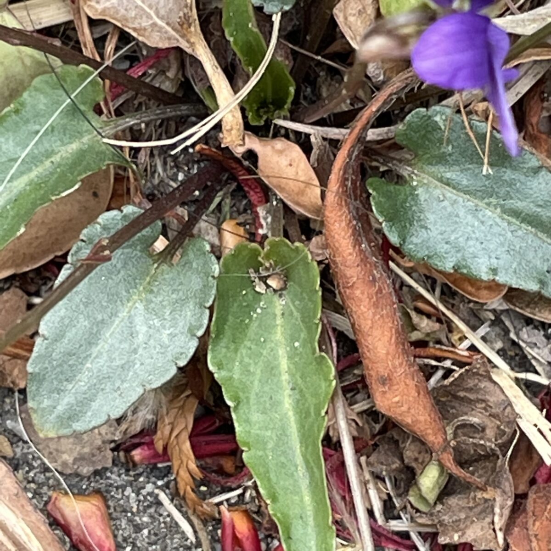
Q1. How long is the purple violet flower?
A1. 16 mm

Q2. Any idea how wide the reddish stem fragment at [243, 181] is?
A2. 2 mm

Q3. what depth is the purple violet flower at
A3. 134 mm

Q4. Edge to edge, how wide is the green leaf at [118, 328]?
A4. 18 mm

